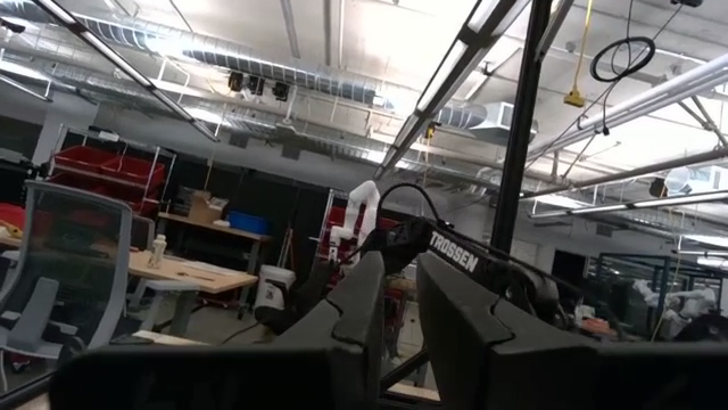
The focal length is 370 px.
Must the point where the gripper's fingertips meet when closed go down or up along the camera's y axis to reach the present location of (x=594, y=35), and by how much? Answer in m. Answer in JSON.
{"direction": "up", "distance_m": 1.134}

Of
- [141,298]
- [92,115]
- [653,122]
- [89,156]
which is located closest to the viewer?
[141,298]

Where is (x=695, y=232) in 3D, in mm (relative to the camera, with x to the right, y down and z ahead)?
(4095, 308, 4537)

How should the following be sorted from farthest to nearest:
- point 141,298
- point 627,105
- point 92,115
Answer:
point 92,115 > point 627,105 > point 141,298

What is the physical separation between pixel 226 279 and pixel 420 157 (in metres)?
3.289

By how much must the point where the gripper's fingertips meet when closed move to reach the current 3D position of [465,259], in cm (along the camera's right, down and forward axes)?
(11.6, 4.6, 35.9)

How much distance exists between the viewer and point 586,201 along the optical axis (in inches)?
187.85

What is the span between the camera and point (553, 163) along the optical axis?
438.5cm

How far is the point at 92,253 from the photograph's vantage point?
1487mm

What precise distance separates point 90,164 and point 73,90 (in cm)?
169.2

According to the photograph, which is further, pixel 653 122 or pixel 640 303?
pixel 640 303

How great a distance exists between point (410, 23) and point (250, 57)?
4.966ft

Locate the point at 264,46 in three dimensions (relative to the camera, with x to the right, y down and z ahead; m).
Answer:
(-0.995, -1.578, 3.575)

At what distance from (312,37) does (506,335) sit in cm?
366.1

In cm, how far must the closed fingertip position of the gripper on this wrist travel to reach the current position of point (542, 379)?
6.5

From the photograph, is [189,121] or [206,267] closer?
[206,267]

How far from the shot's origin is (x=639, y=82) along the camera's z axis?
268.9 centimetres

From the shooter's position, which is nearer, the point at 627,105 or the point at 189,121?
the point at 627,105

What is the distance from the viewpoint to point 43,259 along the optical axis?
1486 millimetres

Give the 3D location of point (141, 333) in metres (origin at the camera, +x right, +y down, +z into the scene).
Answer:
(-0.517, 0.287, 0.840)

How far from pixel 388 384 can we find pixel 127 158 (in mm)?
4101

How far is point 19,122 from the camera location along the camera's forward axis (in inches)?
175.96

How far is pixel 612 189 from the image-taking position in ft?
15.005

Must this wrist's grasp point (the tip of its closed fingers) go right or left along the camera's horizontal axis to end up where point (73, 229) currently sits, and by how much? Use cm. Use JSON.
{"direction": "left", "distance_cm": 119.5}

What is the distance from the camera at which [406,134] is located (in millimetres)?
3696

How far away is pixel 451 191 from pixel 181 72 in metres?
3.687

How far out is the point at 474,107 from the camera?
11.266ft
